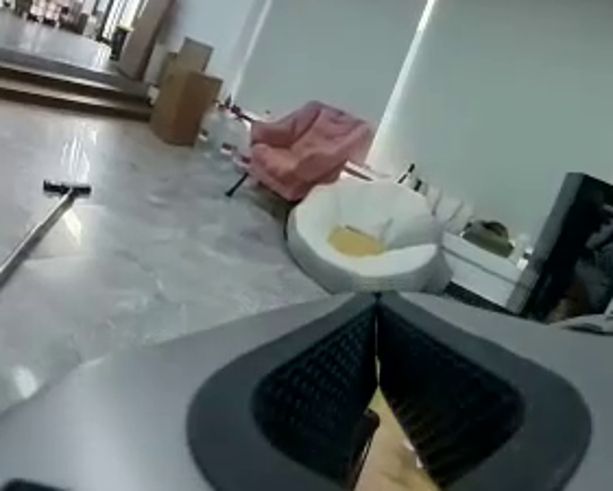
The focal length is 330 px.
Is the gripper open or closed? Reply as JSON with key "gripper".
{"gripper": "closed"}
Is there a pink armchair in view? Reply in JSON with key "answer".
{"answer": "yes"}
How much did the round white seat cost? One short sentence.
I can't tell its price from the photo.
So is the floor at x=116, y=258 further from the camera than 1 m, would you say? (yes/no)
yes
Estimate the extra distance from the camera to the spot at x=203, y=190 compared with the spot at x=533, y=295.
0.92 m
